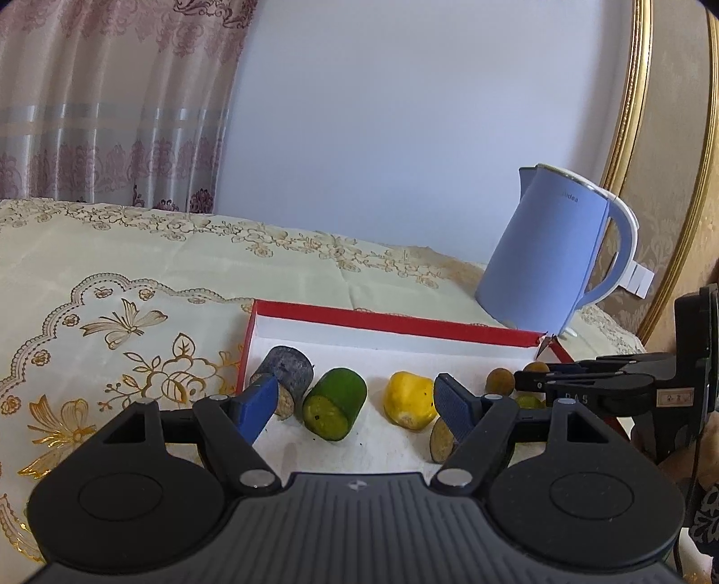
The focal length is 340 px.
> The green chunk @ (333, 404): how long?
1.8 inches
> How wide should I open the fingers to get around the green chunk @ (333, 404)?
1.3 inches
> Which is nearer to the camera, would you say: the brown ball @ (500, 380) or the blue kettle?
the brown ball
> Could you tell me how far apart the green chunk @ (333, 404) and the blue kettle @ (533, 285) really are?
13.5 inches
